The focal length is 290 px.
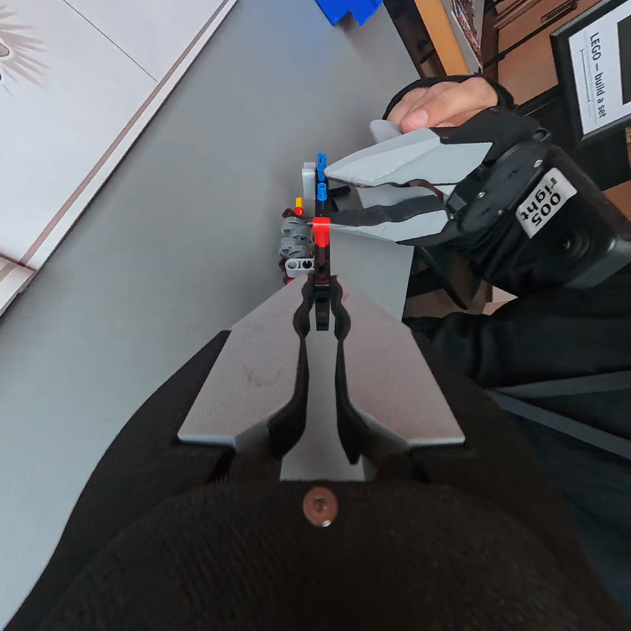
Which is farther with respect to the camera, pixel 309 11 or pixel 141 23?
pixel 309 11

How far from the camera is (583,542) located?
0.824 feet

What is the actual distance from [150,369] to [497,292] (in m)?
3.42

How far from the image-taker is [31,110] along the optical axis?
13.0 centimetres

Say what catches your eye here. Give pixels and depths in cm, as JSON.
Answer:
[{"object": "framed sign", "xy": [621, 52], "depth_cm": 48.9}, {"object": "open instruction booklet", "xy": [72, 71], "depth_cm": 14.2}, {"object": "grey table", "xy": [202, 183], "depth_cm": 18.7}]

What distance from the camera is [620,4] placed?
44.6 cm

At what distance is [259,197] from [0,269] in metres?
0.15

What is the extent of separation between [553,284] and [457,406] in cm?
41.2

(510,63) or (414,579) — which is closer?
(414,579)

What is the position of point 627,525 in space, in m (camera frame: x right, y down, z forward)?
(0.261, 0.174, 0.241)

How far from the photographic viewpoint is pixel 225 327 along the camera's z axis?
0.19 m

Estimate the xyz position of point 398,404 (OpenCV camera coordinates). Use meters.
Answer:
(0.021, 0.022, 0.072)

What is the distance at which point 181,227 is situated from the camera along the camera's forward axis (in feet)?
0.57

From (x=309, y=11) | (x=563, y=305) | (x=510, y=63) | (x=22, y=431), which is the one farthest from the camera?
(x=510, y=63)

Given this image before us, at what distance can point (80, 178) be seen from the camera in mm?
140

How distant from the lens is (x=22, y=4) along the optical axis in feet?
0.43

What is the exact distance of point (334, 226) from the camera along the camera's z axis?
17.9cm

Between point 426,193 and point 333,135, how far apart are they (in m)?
0.14
